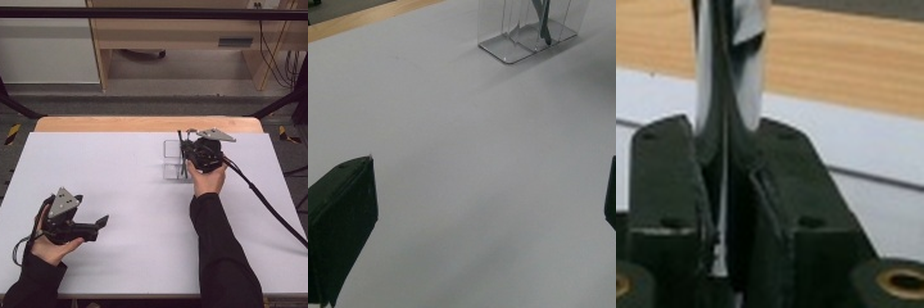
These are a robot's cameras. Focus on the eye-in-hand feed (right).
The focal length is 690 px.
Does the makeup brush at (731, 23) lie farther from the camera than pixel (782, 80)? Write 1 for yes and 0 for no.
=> 0
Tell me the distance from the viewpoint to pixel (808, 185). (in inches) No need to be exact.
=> 4in
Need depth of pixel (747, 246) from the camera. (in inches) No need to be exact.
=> 4in
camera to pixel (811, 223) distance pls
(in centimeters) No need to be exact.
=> 8cm
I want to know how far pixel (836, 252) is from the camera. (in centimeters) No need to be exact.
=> 8cm
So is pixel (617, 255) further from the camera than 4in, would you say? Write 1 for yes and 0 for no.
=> 0
